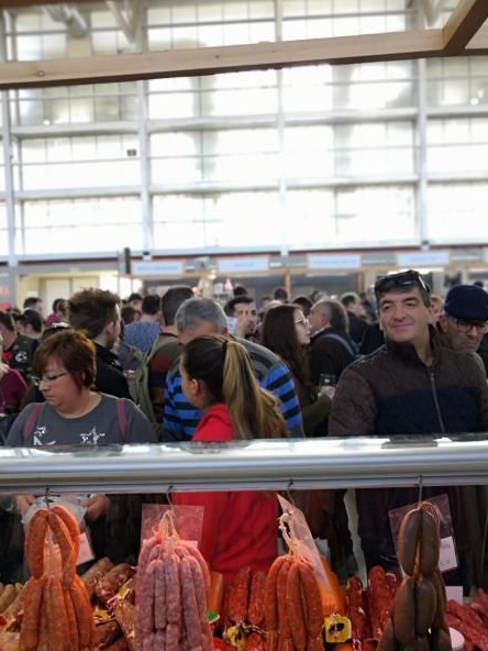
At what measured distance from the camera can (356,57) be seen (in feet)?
7.75

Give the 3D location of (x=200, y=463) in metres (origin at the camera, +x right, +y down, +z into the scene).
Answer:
(-0.07, 0.23, 1.18)

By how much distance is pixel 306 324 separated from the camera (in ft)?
14.9

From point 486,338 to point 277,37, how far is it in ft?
61.6

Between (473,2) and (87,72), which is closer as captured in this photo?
(473,2)

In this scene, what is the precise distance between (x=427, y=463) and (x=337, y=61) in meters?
1.68

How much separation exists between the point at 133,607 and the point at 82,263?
2148cm

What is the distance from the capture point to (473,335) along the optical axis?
3768 mm

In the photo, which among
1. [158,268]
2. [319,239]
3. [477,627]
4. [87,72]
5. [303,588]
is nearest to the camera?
[303,588]

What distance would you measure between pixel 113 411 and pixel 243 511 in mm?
1145

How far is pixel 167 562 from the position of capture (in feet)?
4.09

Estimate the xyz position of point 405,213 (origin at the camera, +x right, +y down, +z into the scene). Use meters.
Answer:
(5.05, -3.50, 22.47)

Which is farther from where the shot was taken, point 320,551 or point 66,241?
point 66,241

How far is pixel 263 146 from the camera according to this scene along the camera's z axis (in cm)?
2257

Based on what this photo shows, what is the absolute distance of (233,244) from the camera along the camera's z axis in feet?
74.1

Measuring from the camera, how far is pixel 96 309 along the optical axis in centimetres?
344

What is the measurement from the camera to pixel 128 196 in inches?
891

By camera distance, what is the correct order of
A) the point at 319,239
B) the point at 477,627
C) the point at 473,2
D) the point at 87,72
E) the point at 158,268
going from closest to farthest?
1. the point at 477,627
2. the point at 473,2
3. the point at 87,72
4. the point at 158,268
5. the point at 319,239

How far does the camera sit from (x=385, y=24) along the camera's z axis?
22.6m

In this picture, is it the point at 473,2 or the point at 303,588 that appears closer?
the point at 303,588

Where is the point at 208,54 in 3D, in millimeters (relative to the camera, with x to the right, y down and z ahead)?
(-118, -895, 2374)

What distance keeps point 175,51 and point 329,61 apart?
0.52 m

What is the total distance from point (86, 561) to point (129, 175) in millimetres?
22187
